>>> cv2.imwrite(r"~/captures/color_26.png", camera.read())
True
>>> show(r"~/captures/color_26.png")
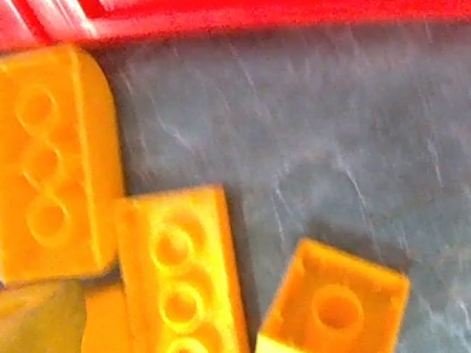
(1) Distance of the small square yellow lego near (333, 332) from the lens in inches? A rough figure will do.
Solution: 5
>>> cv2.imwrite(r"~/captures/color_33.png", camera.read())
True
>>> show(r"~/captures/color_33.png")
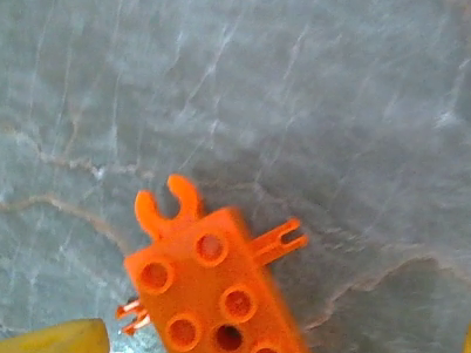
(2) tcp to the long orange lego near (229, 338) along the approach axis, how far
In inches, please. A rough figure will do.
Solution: 1
